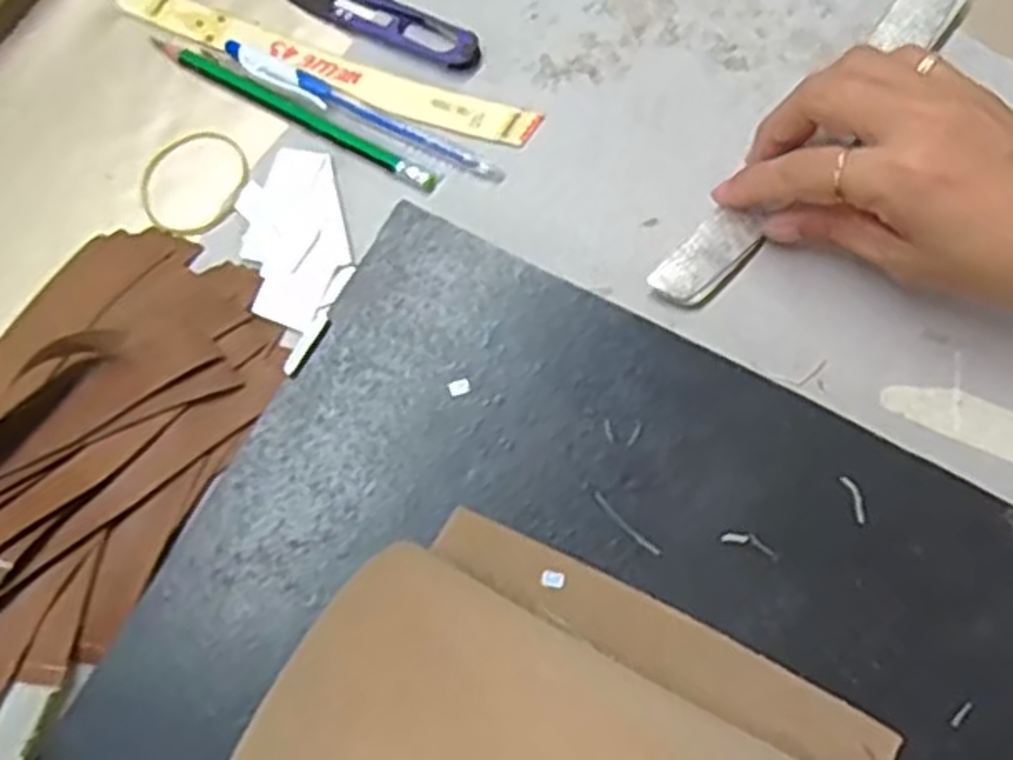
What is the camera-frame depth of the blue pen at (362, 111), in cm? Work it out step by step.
Opposite edges: (223, 47), (504, 175)
True size across the view ≈ 13.6 cm
Size in the image = sqrt((504 - 223)^2 + (175 - 47)^2) = 309 px
Focal length ≈ 960 px
Distance = focal length * true size / size in the image = 960 * 13.6 / 309 = 42.3 cm
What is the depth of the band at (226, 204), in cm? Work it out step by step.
Opposite edges: (139, 183), (248, 183)
True size across the view ≈ 4.8 cm
Size in the image = 248 - 139 = 109 px
Distance = focal length * true size / size in the image = 960 * 4.8 / 109 = 42.3 cm
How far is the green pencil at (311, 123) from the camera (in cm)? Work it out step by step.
Opposite edges: (151, 38), (436, 186)
True size across the view ≈ 14.2 cm
Size in the image = sqrt((436 - 151)^2 + (186 - 38)^2) = 321 px
Distance = focal length * true size / size in the image = 960 * 14.2 / 321 = 42.5 cm
